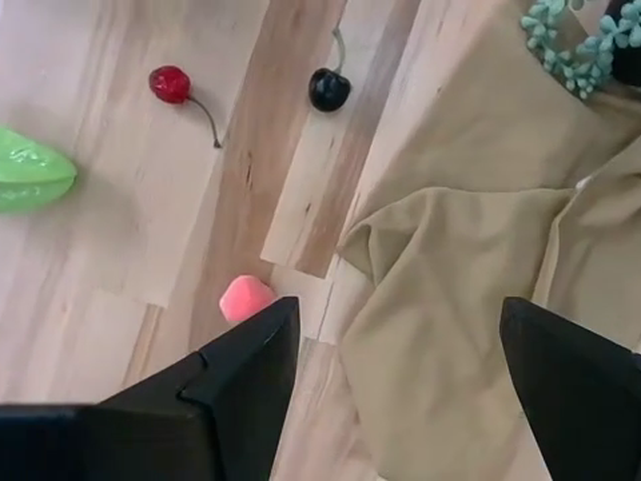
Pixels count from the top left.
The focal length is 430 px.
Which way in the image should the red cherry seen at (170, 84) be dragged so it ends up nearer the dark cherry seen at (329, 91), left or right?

right

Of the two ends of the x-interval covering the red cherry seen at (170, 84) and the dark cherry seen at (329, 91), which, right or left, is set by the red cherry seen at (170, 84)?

left

